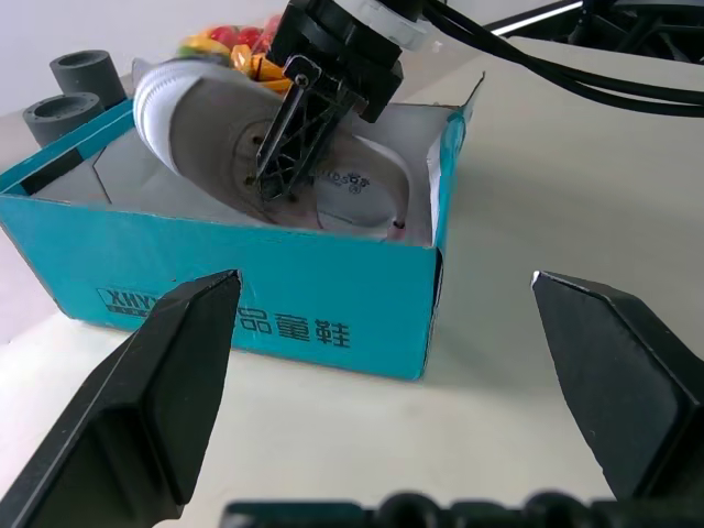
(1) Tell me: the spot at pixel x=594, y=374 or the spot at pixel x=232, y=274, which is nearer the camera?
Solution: The spot at pixel x=594, y=374
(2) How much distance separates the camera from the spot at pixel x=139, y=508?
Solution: 6.4 cm
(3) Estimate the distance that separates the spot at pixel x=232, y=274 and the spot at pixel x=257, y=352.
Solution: 14.9 cm
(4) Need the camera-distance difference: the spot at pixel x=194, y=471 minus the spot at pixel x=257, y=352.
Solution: -16.7 cm
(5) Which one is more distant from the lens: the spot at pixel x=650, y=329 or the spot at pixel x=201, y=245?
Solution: The spot at pixel x=201, y=245
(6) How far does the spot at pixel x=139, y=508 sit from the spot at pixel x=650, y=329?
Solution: 8.5 cm
